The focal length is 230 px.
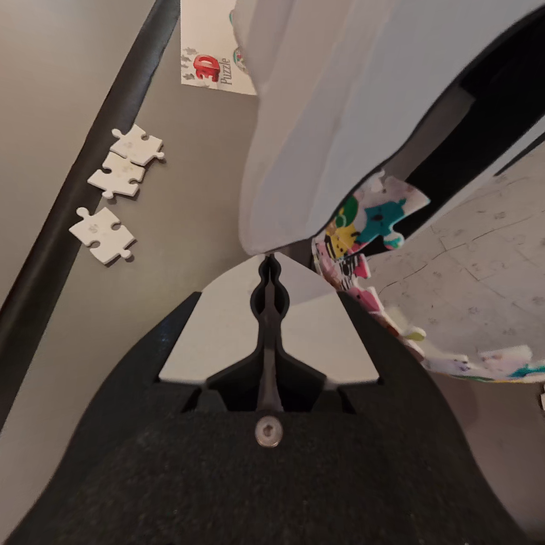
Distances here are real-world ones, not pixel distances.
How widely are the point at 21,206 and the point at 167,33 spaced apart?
20.0 cm

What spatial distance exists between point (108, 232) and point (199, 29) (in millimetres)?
224

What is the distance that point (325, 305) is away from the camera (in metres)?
0.09

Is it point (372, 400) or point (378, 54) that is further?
point (372, 400)

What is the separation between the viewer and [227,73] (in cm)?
21.2

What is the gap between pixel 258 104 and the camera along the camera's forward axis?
20.9 cm

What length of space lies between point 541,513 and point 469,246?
189 millimetres

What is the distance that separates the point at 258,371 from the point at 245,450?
2.9 cm

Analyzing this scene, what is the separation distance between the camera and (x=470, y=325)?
13.7 cm

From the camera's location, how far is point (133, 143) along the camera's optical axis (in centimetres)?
16.4

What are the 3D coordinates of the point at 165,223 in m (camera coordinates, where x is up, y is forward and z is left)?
(0.033, 0.156, 0.073)

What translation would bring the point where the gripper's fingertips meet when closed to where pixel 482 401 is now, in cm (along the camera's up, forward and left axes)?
(-10.6, 2.8, -15.9)

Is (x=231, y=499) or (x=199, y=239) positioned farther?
(x=199, y=239)

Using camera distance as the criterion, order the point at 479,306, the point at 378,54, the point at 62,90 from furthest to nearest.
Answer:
the point at 62,90 > the point at 479,306 > the point at 378,54

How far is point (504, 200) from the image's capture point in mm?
136

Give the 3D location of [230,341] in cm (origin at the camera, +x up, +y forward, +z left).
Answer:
(-2.2, 7.4, 1.3)

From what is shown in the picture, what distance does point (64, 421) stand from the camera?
4.47 inches

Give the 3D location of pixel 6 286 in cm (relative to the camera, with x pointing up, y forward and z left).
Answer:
(-0.8, 12.5, 14.5)

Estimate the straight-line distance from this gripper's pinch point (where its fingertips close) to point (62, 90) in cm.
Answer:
19.7

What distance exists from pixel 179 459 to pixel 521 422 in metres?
0.26

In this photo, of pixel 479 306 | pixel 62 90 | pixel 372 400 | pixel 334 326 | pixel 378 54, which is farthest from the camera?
pixel 62 90

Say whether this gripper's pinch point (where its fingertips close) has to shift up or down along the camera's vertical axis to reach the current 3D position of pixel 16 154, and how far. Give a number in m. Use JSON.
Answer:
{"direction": "up", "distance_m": 0.066}

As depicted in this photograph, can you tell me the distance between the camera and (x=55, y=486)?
4.5cm

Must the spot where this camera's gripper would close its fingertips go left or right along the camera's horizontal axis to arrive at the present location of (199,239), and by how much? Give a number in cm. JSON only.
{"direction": "left", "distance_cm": 4.9}

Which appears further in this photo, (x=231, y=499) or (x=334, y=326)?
(x=334, y=326)

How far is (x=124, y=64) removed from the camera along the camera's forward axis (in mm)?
187

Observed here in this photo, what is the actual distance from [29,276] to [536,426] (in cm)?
36.1
